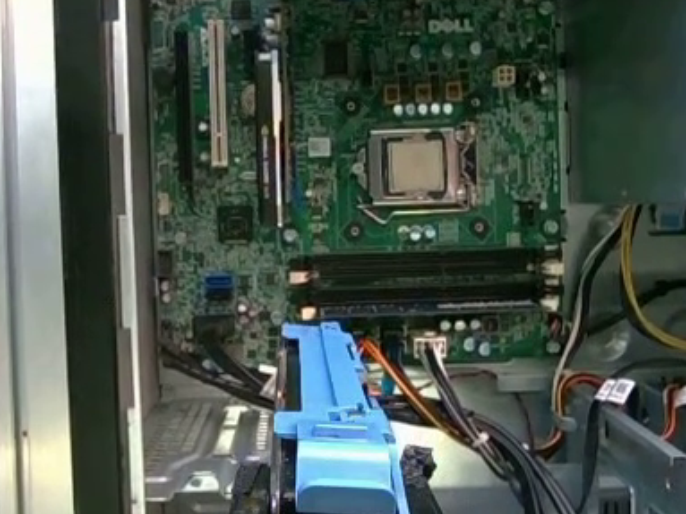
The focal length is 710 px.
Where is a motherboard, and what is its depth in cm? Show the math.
Location: (357, 147)
Endpoints: (154, 166), (559, 166)
Size in the image = 559 − 154 = 405 px
Real size ≈ 24.3 cm
Depth = focal length × real size ÷ size in the image = 710 × 24.3 ÷ 405 = 42.6 cm
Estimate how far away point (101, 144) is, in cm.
27.1
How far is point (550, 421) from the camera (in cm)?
43.4
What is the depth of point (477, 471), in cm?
44.6
